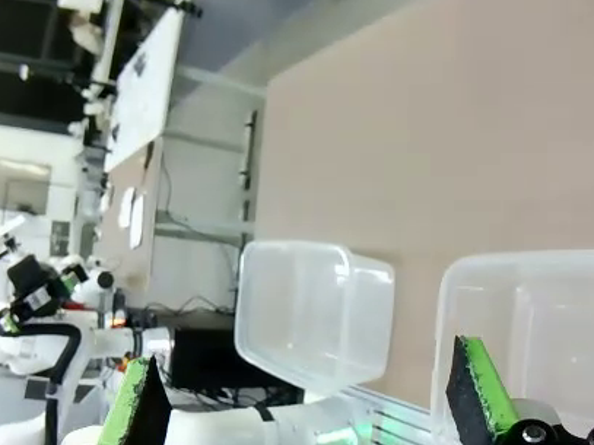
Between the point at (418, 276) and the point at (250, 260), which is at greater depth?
The point at (250, 260)
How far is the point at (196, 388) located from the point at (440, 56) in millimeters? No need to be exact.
1948 millimetres
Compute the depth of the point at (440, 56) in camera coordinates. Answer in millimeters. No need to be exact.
710 millimetres
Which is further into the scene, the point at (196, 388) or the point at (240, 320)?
The point at (196, 388)
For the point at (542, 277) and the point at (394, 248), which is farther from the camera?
The point at (394, 248)
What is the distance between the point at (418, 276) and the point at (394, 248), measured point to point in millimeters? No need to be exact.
64 millimetres
